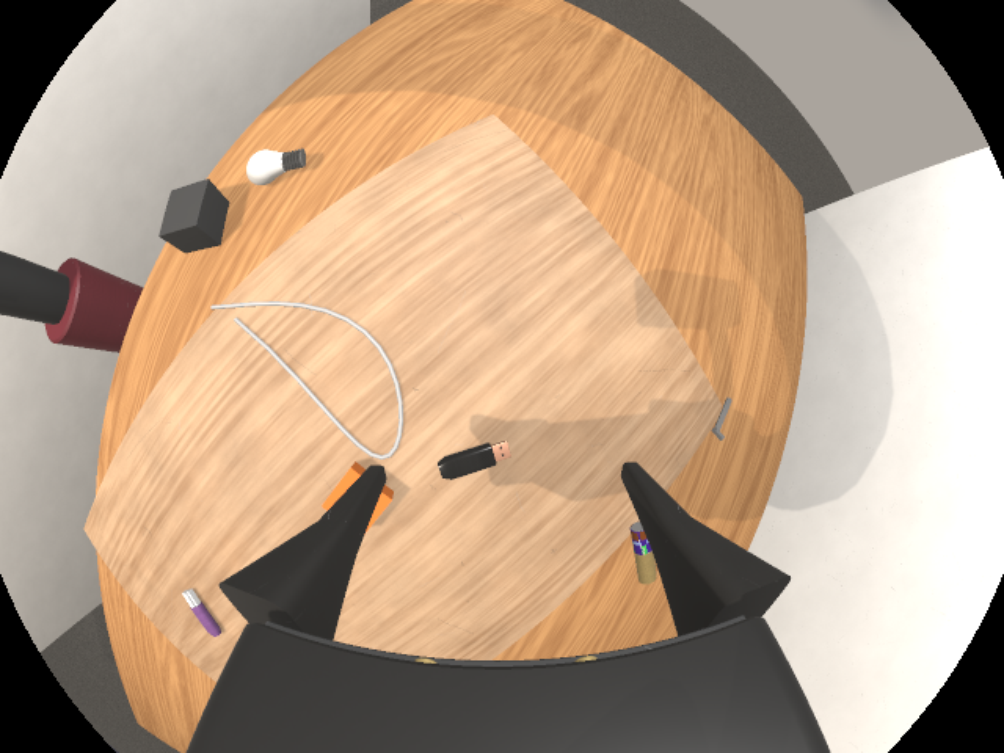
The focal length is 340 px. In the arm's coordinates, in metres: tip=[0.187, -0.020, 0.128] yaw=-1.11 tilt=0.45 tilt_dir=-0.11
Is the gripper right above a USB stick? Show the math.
USB stick: pixel (472, 460)
Going straight down, the gripper lands at: (469, 441)
Error right in the picture ≈ 0.000 m
Error up in the picture ≈ -0.012 m
Picture right, in the arm's axes = (cos(yaw), sin(yaw)) = (cos(-1.11), sin(-1.11)) = (0.445, -0.896)
Picture up, in the arm's axes = (-sin(yaw), cos(yaw)) = (0.896, 0.445)
Move = error right * picture right + error up * picture up = 0.000 * (0.445, -0.896) + (-0.012) * (0.896, 0.445) = (-0.011, -0.005) m
Target = tip + move = (0.187, -0.020) + (-0.011, -0.005) = (0.176, -0.025) m
Length of the move = sqrt((-0.011)^2 + (-0.005)^2) = 0.012 m
Lined up (within 0.02 m)? 0.012 < 0.02, so yes
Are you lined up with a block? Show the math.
Block: pixel (195, 217)
Going straight down, the gripper lands at: (469, 441)
Error right in the picture ≈ -0.209 m
Error up in the picture ≈ 0.159 m
Picture right, in the arm's axes = (cos(yaw), sin(yaw)) = (cos(-1.11), sin(-1.11)) = (0.445, -0.896)
Picture up, in the arm's axes = (-sin(yaw), cos(yaw)) = (0.896, 0.445)
Move = error right * picture right + error up * picture up = -0.209 * (0.445, -0.896) + 0.159 * (0.896, 0.445) = (0.049, 0.258) m
Target = tip + move = (0.187, -0.020) + (0.049, 0.258) = (0.236, 0.238) m
Length of the move = sqrt(0.049^2 + 0.258^2) = 0.263 m
Lined up (within 0.02 m)? 0.263 >= 0.02, so no
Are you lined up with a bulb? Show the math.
Bulb: pixel (273, 165)
Going straight down, the gripper lands at: (469, 441)
Error right in the picture ≈ -0.159 m
Error up in the picture ≈ 0.208 m
Picture right, in the arm's axes = (cos(yaw), sin(yaw)) = (cos(-1.11), sin(-1.11)) = (0.445, -0.896)
Picture up, in the arm's axes = (-sin(yaw), cos(yaw)) = (0.896, 0.445)
Move = error right * picture right + error up * picture up = -0.159 * (0.445, -0.896) + 0.208 * (0.896, 0.445) = (0.116, 0.235) m
Target = tip + move = (0.187, -0.020) + (0.116, 0.235) = (0.303, 0.215) m
Length of the move = sqrt(0.116^2 + 0.235^2) = 0.262 m
Lined up (within 0.02 m)? 0.262 >= 0.02, so no
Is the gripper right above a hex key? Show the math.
Hex key: pixel (720, 419)
Going straight down, the gripper lands at: (469, 441)
Error right in the picture ≈ 0.254 m
Error up in the picture ≈ 0.000 m
Picture right, in the arm's axes = (cos(yaw), sin(yaw)) = (cos(-1.11), sin(-1.11)) = (0.445, -0.896)
Picture up, in the arm's axes = (-sin(yaw), cos(yaw)) = (0.896, 0.445)
Move = error right * picture right + error up * picture up = 0.254 * (0.445, -0.896) + 0.000 * (0.896, 0.445) = (0.113, -0.228) m
Target = tip + move = (0.187, -0.020) + (0.113, -0.228) = (0.300, -0.248) m
Length of the move = sqrt(0.113^2 + (-0.228)^2) = 0.254 m
Lined up (within 0.02 m)? 0.254 >= 0.02, so no
